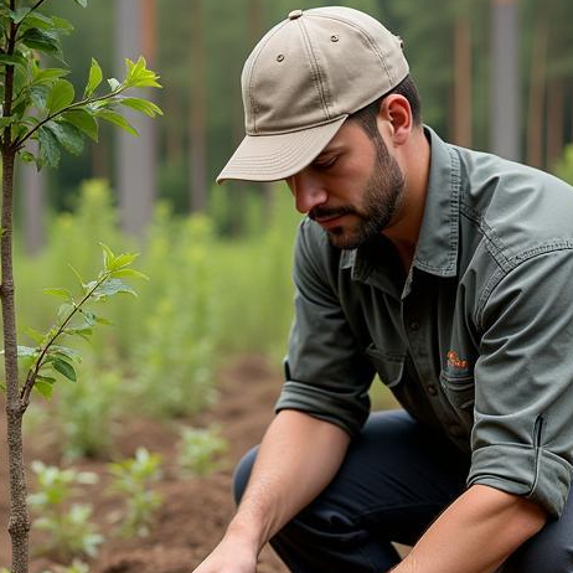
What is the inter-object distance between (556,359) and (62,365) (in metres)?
1.04

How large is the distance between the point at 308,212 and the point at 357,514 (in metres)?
0.91

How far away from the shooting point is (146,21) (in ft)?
44.8

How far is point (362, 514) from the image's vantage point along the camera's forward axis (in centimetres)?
304

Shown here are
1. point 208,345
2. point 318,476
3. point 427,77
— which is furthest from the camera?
point 427,77

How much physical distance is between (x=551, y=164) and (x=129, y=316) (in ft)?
92.5

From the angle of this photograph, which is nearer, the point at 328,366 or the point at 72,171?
the point at 328,366

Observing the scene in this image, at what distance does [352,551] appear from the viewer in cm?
303

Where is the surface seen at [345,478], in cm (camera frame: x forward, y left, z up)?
(306, -16, -52)

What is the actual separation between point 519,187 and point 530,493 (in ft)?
2.49

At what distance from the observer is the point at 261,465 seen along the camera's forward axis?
291 cm

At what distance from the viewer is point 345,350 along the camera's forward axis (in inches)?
121

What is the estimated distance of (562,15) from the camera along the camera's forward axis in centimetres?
3062

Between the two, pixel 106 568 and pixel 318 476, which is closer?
pixel 318 476

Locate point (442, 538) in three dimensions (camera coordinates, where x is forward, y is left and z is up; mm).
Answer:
(2280, -314, -511)

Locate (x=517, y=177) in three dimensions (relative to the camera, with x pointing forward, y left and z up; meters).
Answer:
(2.74, -0.55, 0.26)

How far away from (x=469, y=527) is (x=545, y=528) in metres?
0.25

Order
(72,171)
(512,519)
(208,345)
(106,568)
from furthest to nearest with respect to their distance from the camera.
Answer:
(72,171), (208,345), (106,568), (512,519)

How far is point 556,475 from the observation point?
2.37 meters

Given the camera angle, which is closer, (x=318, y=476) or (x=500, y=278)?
(x=500, y=278)

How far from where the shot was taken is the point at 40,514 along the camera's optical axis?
532cm

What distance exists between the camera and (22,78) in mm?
2353

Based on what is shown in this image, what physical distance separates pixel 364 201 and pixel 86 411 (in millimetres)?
3721
